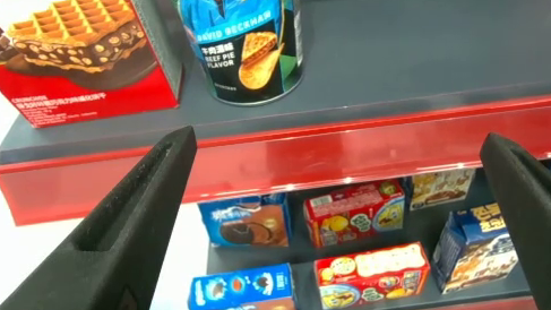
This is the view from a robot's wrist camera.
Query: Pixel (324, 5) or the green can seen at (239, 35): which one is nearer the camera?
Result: green can seen at (239, 35)
